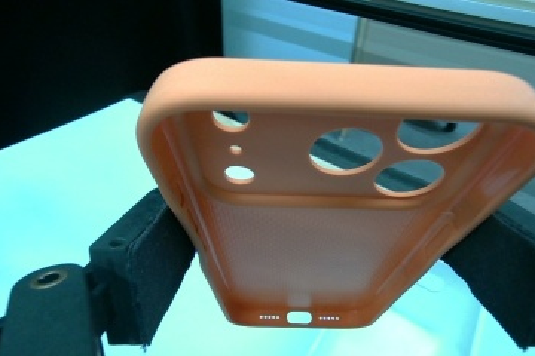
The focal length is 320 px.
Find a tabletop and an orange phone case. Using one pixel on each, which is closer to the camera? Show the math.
Tabletop: pixel (40, 171), depth ≈ 47.3 cm
Orange phone case: pixel (330, 223), depth ≈ 8.8 cm
Comparison: 8.8 < 47.3
Closer: orange phone case
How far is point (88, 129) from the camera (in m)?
0.56
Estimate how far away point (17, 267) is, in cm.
35.3
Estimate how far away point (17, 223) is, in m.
0.40
